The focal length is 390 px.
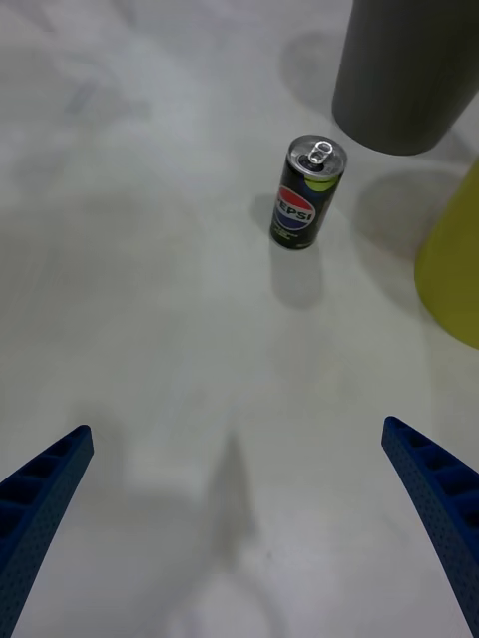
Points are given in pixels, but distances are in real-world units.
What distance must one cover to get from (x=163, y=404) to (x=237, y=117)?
14.90 inches

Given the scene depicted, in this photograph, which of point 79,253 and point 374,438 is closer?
point 374,438

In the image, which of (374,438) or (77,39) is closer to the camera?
(374,438)

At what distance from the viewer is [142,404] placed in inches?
12.69

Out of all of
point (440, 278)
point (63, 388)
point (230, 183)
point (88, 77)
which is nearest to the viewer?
point (63, 388)

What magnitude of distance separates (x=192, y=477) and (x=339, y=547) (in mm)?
123

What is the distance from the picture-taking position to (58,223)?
0.39 meters

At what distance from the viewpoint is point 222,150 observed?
468 mm

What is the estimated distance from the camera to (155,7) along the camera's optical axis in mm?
590

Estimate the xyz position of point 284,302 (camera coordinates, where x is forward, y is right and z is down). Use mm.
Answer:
(382, 48, -19)

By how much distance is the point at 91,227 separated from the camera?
1.300ft

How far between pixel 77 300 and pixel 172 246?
106 millimetres

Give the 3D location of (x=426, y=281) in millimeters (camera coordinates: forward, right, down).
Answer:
(389, 191, -40)

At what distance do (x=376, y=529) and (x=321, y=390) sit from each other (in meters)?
0.12

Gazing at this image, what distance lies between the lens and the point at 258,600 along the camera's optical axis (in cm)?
27.1

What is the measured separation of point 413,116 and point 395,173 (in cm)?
6.5

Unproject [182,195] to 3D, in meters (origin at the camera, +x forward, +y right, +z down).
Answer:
(0.428, -0.058, -0.138)

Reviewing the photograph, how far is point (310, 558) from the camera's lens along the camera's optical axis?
0.29 m

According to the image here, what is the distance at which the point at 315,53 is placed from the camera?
1.897ft

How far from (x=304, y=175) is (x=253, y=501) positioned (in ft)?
0.86

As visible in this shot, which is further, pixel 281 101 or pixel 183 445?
pixel 281 101

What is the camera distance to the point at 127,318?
1.167 feet

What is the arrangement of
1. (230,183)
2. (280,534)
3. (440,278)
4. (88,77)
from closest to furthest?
(280,534) → (440,278) → (230,183) → (88,77)
